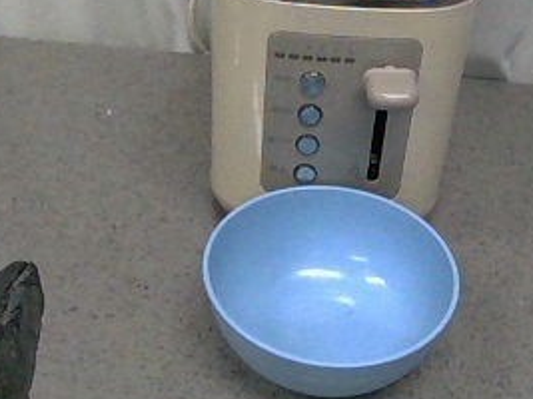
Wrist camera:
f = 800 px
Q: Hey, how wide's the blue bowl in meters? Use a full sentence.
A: The blue bowl is roughly 0.130 meters across.
